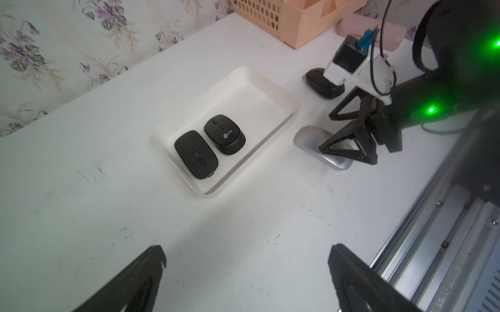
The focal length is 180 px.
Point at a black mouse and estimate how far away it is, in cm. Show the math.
Position in the image: (223, 131)
Edge pixels: (214, 142), (237, 125)
Size in pixels = sqrt((237 - 214)**2 + (142 - 125)**2) = 29 px
Real size ~ 5.7 cm
Distance from the camera = focal length * real size / size in pixels = 180 * 5.7 / 29 = 35.4 cm
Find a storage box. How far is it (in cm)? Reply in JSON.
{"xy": [294, 20], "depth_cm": 45.3}
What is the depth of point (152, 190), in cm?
34.0
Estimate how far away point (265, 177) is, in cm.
33.6
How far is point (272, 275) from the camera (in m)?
0.27
